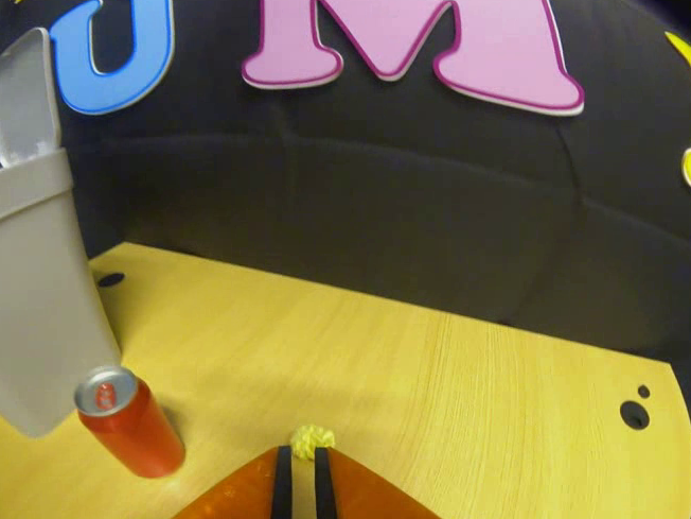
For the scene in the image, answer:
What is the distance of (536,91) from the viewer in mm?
254

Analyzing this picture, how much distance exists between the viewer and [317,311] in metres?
0.450

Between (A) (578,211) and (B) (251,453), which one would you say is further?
(A) (578,211)

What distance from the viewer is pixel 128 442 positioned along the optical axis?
16.4 cm

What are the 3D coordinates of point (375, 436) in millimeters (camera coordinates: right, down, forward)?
(32, 179, 267)

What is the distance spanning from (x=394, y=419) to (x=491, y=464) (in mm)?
109

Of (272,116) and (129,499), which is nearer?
(129,499)

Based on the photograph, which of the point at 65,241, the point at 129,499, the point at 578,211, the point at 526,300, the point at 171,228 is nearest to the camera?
the point at 129,499

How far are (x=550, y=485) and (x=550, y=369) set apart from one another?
0.181m

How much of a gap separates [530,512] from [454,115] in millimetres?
421

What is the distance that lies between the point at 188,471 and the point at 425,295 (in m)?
0.377

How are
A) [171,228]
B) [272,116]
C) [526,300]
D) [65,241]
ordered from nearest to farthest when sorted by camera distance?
1. [65,241]
2. [272,116]
3. [526,300]
4. [171,228]

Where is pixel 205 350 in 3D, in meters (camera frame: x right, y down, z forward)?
(-0.164, 0.119, 0.358)

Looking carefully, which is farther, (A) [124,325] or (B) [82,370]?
(A) [124,325]

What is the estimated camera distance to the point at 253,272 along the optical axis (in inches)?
21.28

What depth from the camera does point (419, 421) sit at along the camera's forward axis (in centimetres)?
28.4

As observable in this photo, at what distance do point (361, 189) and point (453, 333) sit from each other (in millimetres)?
235

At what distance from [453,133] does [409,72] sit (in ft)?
0.271

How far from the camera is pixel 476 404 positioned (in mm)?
305

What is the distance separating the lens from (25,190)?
18.6cm

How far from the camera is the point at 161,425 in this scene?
196 millimetres

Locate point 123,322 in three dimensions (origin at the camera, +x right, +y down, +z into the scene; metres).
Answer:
(-0.310, 0.090, 0.394)

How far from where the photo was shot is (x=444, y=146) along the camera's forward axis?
1.076 feet
